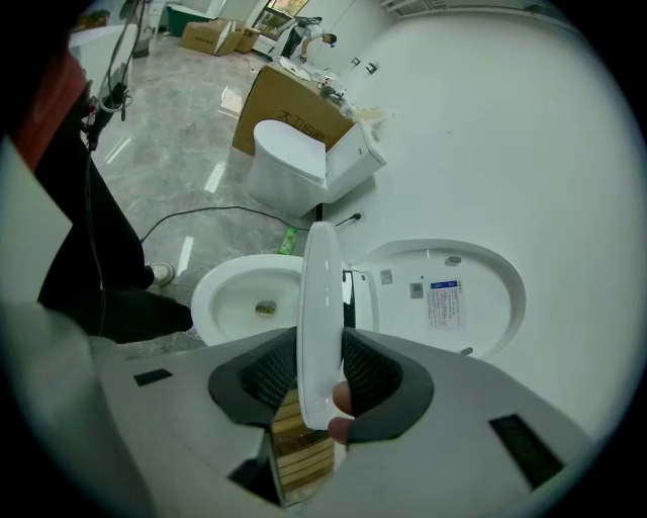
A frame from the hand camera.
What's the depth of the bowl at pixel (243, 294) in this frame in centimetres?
55 centimetres

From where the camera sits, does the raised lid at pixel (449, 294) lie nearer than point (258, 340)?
no

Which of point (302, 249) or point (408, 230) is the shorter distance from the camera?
point (408, 230)

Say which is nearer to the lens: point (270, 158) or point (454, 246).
point (454, 246)

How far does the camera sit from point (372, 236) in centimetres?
75 centimetres

